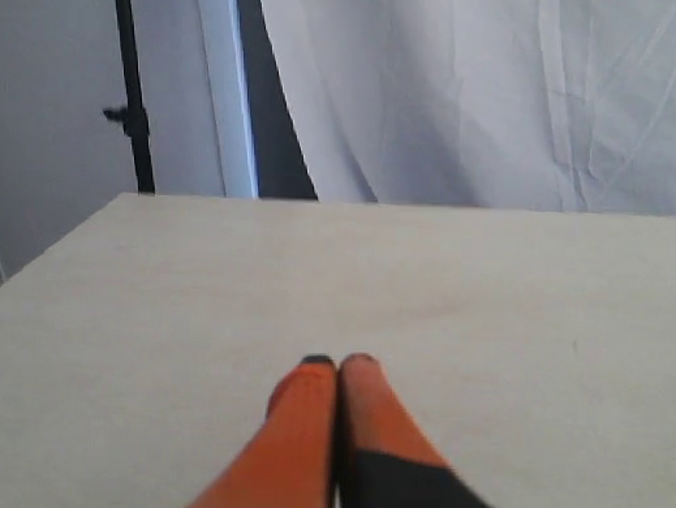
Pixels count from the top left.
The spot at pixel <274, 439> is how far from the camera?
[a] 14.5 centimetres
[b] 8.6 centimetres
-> [b] 8.6 centimetres
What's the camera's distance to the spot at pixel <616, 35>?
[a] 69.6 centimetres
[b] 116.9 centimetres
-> [a] 69.6 centimetres
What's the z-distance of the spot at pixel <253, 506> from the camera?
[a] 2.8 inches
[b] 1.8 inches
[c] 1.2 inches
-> [a] 2.8 inches
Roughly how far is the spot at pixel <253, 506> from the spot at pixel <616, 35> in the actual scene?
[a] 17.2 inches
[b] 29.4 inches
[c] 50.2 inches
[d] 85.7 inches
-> [b] 29.4 inches
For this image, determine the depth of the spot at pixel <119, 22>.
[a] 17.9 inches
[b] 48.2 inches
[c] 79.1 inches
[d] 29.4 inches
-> [d] 29.4 inches
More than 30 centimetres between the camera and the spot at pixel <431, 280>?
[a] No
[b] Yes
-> [b] Yes
